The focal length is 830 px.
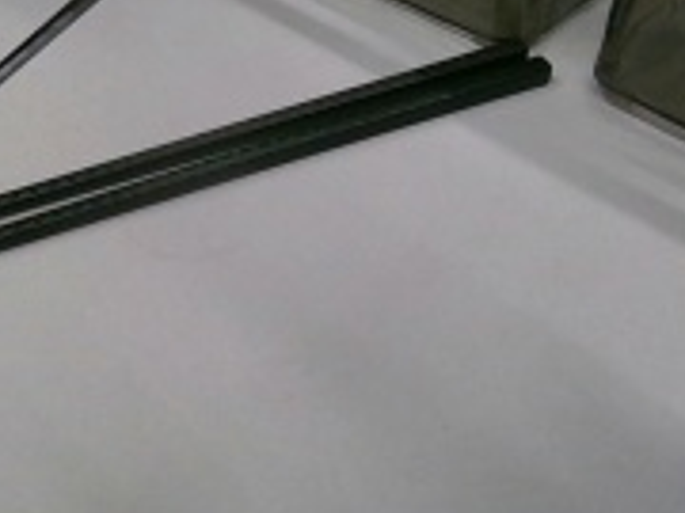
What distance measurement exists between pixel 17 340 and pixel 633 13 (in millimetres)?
161

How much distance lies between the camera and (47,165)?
0.694 feet

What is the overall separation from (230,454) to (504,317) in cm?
6.4

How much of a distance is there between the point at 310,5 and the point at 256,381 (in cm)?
13.7

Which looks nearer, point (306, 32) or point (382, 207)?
point (382, 207)

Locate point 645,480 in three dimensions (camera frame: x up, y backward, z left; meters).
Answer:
(-0.040, -0.155, -0.053)

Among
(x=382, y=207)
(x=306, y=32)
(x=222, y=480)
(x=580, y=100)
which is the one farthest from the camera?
(x=306, y=32)

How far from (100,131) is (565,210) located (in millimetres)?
121

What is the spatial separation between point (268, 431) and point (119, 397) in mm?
31

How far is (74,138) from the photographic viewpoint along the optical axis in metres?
0.219

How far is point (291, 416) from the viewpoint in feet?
0.534

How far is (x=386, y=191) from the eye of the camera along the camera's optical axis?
20.3 cm

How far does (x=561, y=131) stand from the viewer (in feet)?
0.710

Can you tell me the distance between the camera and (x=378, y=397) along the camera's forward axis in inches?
6.51

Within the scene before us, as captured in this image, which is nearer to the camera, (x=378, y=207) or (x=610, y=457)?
(x=610, y=457)

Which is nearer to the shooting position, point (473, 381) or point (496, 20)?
point (473, 381)

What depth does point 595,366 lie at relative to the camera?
0.171 m

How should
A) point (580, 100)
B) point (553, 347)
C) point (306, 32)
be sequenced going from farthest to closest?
point (306, 32) > point (580, 100) > point (553, 347)

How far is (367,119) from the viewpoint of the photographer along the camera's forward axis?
8.46 inches

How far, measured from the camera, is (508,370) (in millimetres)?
170

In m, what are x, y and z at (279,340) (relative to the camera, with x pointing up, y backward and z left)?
(-0.018, -0.174, 0.014)

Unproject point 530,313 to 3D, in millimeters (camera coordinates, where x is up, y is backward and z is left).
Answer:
(-12, -179, -39)

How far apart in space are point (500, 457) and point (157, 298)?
79 mm
